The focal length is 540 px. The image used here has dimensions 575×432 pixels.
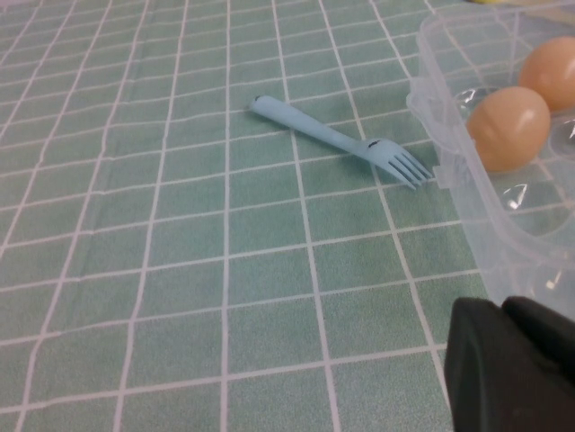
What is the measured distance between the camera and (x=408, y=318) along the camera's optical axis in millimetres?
254

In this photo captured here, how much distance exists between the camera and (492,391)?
76 mm

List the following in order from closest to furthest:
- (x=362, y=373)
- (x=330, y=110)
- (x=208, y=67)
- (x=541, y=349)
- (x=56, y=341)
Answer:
(x=541, y=349) → (x=362, y=373) → (x=56, y=341) → (x=330, y=110) → (x=208, y=67)

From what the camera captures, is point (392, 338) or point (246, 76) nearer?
point (392, 338)

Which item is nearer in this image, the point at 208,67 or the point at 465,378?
the point at 465,378

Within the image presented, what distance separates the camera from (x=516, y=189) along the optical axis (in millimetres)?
295

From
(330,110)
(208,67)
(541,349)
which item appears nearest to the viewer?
(541,349)

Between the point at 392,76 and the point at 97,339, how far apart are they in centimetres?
27.7

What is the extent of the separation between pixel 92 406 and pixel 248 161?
0.592 feet

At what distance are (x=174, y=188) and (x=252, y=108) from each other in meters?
0.091

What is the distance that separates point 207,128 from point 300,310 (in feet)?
0.613

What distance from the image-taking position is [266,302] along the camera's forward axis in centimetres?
27.5

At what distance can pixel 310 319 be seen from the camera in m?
0.263

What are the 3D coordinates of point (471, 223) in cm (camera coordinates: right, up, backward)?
(8.9, -0.1, -26.8)

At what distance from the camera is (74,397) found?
9.95 inches

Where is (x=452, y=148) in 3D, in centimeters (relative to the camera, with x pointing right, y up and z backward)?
(7.7, 3.4, -25.9)

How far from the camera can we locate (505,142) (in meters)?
0.297

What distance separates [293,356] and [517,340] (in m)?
0.168

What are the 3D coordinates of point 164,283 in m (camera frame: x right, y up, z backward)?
(-0.067, -0.034, -0.295)

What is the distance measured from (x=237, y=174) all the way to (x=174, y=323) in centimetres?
11.8

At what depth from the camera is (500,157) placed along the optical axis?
0.303m

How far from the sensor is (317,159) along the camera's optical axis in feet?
1.162

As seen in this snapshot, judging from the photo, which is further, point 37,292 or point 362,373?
point 37,292
